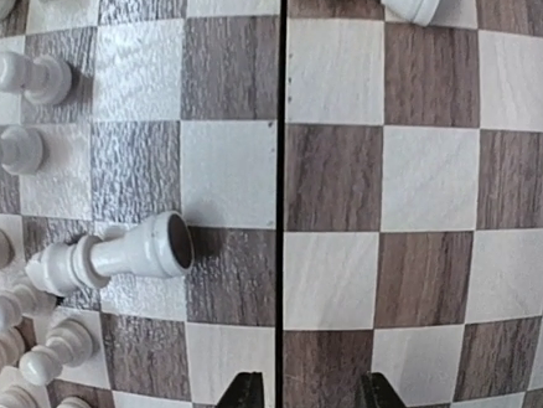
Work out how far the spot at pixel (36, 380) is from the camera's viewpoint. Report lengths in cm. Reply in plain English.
Along the camera's viewing axis, the spot at pixel (36, 380) is 10.5 cm out.
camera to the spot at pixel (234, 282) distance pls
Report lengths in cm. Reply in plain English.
The spot at pixel (234, 282) lies at roughly 12.3 cm from the camera.
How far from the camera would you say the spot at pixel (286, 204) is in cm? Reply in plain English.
The spot at pixel (286, 204) appears at a camera distance of 11.8 cm.
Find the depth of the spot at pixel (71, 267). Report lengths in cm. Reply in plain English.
Relative to the camera, the spot at pixel (71, 267) sits at a depth of 11.2 cm.
